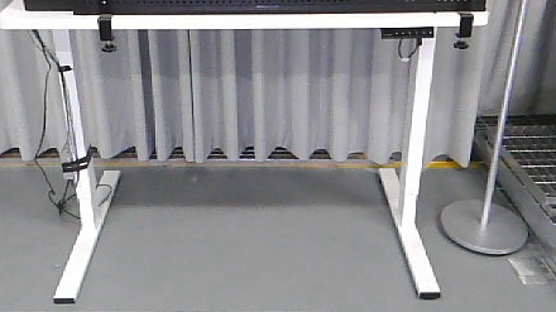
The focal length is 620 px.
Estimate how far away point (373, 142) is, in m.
2.385
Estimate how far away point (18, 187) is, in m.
2.461
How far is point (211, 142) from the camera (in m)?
2.483
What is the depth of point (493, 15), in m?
2.282
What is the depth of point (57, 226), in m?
2.151
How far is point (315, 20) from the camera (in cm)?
149.4
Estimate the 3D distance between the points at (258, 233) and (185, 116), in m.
0.557
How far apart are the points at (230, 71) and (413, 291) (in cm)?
100.4
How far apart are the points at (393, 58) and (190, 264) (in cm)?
102.8
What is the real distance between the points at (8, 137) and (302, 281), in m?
1.394
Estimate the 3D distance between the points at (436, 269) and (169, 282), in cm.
81.9
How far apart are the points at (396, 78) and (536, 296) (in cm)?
88.1
